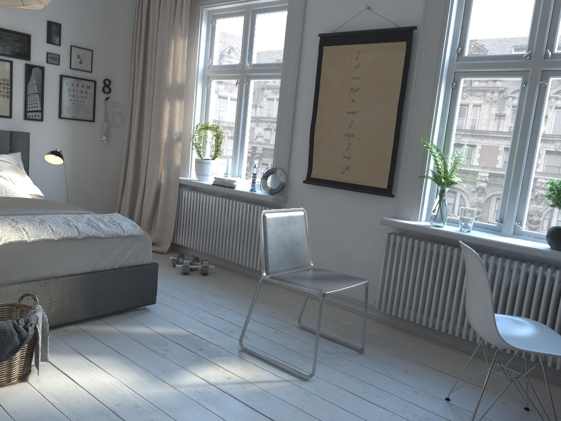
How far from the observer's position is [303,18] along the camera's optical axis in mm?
3791

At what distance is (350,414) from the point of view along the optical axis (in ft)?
7.23

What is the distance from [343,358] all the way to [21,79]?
3.77 metres

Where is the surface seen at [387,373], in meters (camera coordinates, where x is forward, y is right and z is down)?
(2.65, 0.58, 0.84)

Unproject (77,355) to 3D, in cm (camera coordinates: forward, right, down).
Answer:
(250, -104, 70)

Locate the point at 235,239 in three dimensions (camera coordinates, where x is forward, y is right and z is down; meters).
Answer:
(4.23, -0.39, 0.17)

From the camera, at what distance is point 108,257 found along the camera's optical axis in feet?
9.57

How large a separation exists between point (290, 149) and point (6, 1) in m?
2.38

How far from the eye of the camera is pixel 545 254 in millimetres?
2629

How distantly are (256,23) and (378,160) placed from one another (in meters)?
1.81

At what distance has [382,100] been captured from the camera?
132 inches

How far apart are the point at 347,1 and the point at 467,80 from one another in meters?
1.07

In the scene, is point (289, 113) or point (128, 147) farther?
point (128, 147)

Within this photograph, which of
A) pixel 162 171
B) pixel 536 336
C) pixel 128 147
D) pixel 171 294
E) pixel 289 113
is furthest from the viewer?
pixel 128 147

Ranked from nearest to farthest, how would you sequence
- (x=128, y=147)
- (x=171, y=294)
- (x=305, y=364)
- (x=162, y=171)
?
(x=305, y=364) < (x=171, y=294) < (x=162, y=171) < (x=128, y=147)

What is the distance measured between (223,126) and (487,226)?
260cm

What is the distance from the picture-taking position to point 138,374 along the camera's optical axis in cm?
237

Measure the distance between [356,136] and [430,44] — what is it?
775 mm

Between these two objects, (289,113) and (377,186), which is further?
(289,113)

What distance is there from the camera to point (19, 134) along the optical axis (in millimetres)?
4325

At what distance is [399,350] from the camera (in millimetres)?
2983

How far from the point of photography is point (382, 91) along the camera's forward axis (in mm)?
3364

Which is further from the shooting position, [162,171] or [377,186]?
[162,171]
